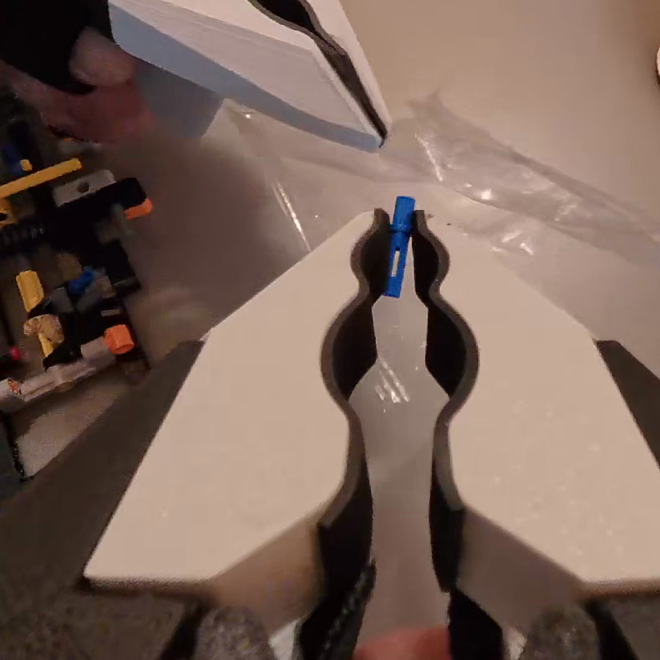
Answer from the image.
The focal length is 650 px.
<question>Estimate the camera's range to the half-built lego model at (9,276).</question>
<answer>26.7 cm</answer>
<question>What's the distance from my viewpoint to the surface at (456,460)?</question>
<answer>7.6 cm</answer>
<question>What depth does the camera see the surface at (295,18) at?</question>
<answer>15.3 cm</answer>
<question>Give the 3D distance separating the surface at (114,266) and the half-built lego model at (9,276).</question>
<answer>4.5 cm</answer>
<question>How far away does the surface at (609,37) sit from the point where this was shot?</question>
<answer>26.9 cm</answer>
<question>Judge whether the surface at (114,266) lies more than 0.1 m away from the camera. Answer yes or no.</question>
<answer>Yes</answer>
